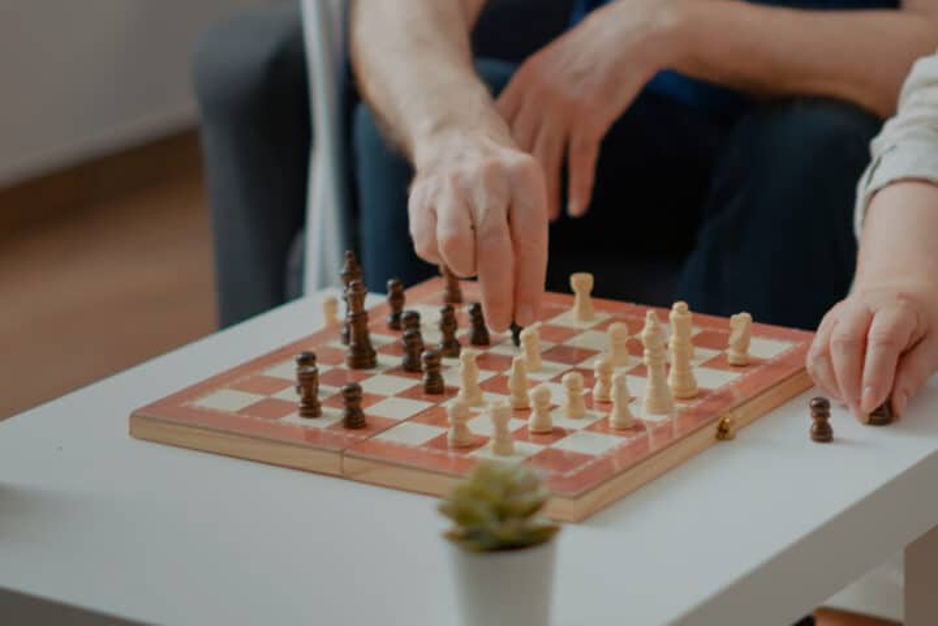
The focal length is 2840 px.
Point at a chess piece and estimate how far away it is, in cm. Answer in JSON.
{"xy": [357, 329], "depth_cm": 193.5}
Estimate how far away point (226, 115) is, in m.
2.581
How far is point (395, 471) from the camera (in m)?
1.746
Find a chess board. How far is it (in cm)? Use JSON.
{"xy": [424, 419], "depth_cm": 181.5}
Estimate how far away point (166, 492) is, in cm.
177.2
